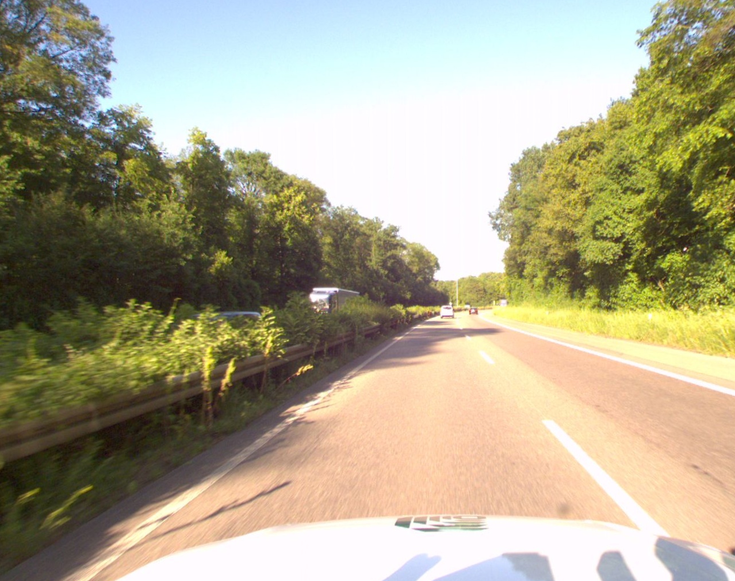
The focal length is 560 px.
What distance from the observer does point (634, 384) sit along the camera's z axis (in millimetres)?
10018

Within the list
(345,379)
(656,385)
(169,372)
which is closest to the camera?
(169,372)

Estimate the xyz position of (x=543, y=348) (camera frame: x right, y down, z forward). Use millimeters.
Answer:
(6321, 2058, 19269)

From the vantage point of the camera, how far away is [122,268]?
118 feet

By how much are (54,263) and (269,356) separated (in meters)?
25.4

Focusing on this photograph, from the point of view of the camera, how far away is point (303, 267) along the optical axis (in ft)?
241

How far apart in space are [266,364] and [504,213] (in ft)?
219

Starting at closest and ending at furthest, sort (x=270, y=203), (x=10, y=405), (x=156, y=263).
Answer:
(x=10, y=405) → (x=156, y=263) → (x=270, y=203)

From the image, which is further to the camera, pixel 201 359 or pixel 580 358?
pixel 580 358

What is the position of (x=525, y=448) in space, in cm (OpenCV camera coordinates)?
(174, 171, 589)

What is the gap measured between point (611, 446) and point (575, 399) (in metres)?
3.06

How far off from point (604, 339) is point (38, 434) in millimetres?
23211

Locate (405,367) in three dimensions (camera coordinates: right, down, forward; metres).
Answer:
(1.04, 1.98, 14.41)

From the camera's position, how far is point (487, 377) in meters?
11.8

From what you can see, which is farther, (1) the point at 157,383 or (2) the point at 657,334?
(2) the point at 657,334

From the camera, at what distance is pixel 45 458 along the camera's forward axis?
15.5ft

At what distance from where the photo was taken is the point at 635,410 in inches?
300

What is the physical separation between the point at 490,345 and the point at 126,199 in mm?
47645

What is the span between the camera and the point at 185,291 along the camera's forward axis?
44.7 metres

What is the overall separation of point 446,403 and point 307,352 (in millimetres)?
5359

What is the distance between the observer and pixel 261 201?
72228 mm

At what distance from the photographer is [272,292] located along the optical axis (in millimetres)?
75635

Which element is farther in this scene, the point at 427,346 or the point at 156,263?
the point at 156,263
